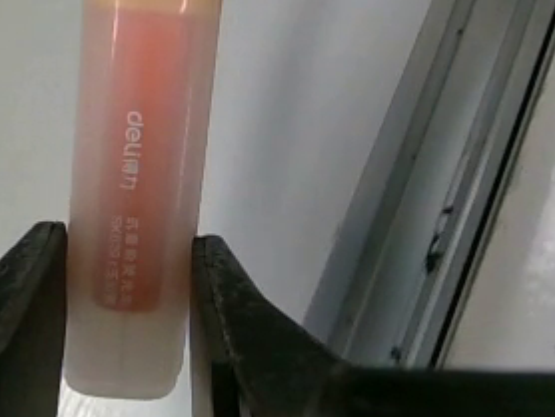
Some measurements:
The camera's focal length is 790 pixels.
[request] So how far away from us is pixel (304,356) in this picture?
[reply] 0.089 m
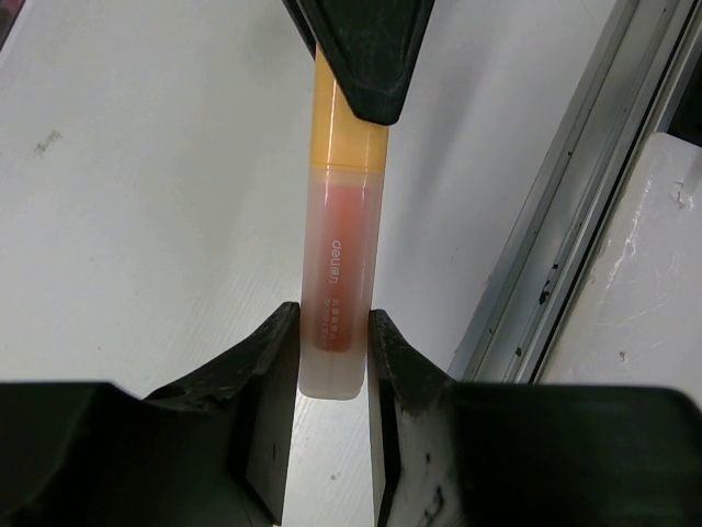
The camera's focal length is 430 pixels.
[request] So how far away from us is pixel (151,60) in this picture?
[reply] 0.364 m
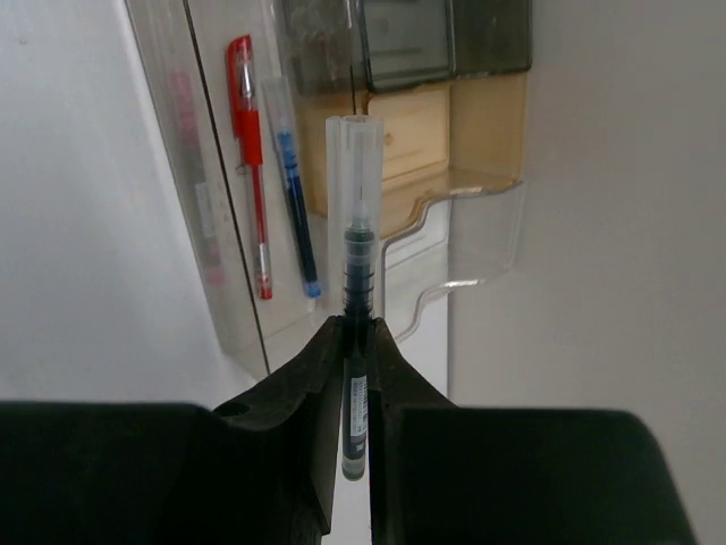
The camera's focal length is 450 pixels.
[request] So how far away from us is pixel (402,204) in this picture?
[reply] 0.303 m
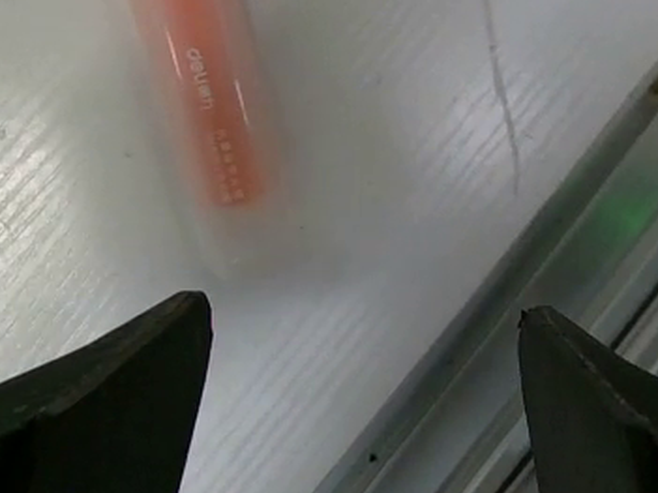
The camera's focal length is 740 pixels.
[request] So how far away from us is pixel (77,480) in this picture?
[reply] 0.092 m
